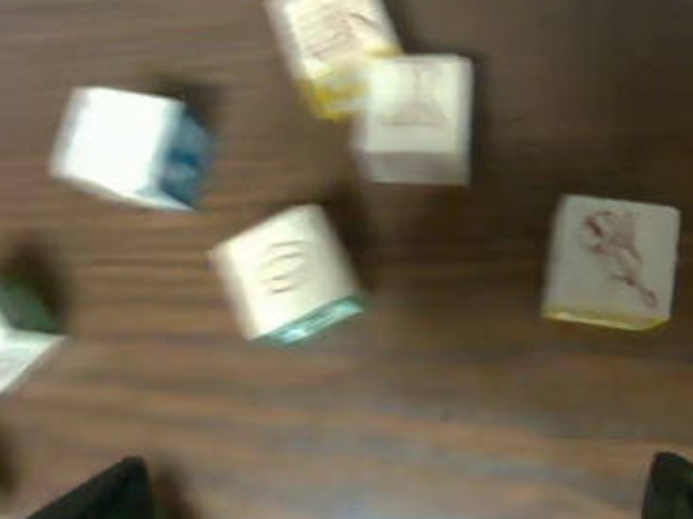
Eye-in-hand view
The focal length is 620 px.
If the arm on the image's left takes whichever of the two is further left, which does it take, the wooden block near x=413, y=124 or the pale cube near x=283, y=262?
the pale cube
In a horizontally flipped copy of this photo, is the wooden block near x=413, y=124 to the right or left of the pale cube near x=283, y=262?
left
